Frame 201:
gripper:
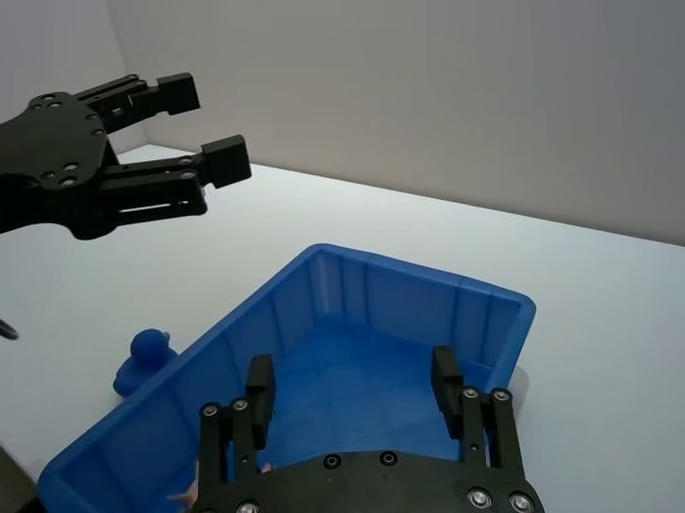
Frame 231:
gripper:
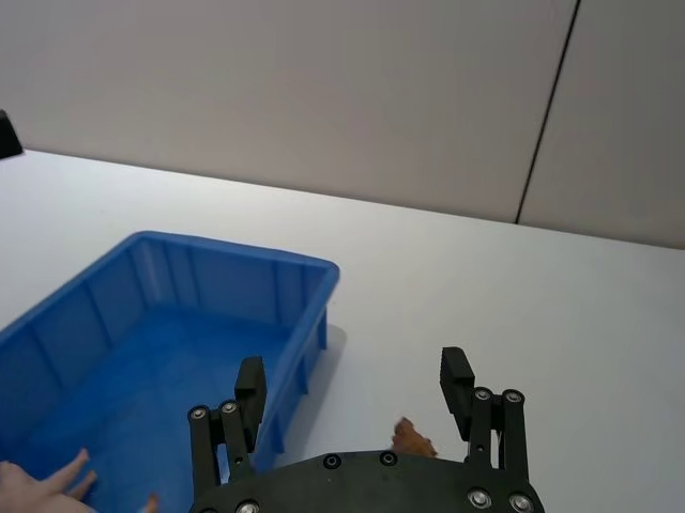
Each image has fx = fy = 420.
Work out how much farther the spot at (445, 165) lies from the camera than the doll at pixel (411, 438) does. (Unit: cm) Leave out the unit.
31.4
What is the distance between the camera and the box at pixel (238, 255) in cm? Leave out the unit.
32.9
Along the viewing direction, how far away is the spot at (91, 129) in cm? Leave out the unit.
61.9
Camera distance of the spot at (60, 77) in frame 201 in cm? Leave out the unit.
67.4
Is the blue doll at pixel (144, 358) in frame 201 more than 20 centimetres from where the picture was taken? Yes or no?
Yes
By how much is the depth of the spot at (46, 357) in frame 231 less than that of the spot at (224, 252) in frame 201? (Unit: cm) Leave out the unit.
21.6
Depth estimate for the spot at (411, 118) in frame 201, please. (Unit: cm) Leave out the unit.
52.5
